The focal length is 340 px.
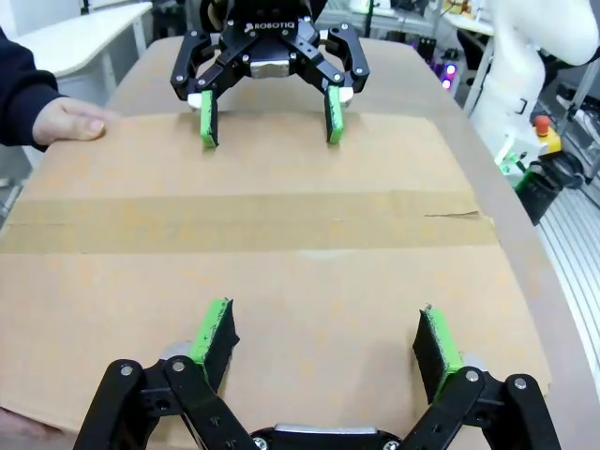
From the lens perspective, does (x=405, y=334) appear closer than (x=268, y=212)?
Yes

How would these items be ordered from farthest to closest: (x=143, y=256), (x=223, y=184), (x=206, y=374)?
(x=223, y=184)
(x=143, y=256)
(x=206, y=374)

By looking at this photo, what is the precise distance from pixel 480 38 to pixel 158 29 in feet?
7.318

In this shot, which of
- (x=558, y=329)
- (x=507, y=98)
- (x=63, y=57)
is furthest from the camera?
(x=63, y=57)

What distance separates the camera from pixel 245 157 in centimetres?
23.4

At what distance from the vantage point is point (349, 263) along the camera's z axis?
0.181m

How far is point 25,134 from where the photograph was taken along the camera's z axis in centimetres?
24.3

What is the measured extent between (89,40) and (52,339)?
3.126 feet

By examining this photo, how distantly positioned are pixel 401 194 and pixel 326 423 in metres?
0.148

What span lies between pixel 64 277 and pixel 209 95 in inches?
6.15

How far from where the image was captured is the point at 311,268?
0.586ft

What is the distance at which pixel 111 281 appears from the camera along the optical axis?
0.539 feet

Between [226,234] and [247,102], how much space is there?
33.8cm

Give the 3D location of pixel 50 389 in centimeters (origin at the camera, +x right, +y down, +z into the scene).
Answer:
(-12.3, 7.9, 12.1)

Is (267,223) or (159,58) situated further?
(159,58)

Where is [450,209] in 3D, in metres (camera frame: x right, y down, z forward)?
(0.099, -0.013, 0.210)

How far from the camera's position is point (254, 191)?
212mm

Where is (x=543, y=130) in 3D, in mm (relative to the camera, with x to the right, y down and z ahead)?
(562, -230, 623)

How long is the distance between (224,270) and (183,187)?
7.1cm

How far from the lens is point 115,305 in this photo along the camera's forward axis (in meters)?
0.156

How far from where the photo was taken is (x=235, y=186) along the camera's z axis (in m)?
0.215

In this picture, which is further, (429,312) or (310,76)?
(310,76)

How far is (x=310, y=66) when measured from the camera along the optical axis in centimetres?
23.4
